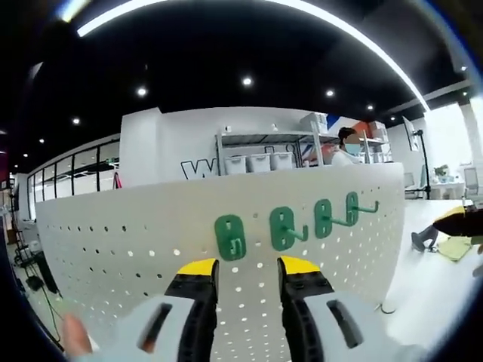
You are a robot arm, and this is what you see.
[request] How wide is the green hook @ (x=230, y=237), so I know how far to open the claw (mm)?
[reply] about 26mm
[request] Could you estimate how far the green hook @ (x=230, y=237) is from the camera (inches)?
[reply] about 5.4in
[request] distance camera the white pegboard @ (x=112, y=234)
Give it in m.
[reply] about 0.113m
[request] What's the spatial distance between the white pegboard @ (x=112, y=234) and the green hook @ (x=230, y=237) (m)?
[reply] about 0.122m
